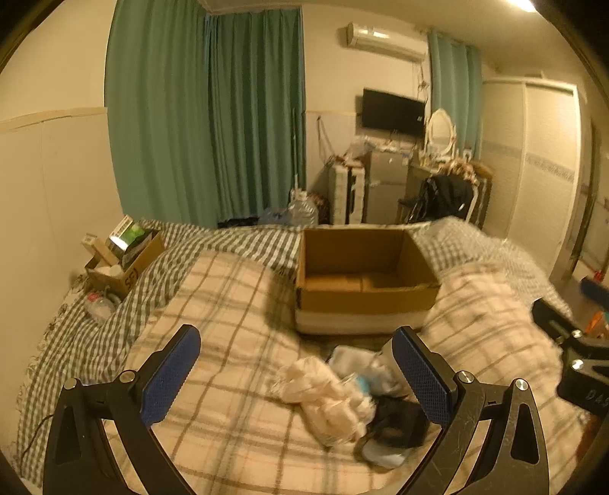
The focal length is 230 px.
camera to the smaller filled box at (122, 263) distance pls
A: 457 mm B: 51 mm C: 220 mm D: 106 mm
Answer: A
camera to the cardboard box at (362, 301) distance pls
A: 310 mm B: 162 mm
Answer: A
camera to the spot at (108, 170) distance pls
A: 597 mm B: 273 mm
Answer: A
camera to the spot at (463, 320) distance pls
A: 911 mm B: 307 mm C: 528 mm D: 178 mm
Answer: B
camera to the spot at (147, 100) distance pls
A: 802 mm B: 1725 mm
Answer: A
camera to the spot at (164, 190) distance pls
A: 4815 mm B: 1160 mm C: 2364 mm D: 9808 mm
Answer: B
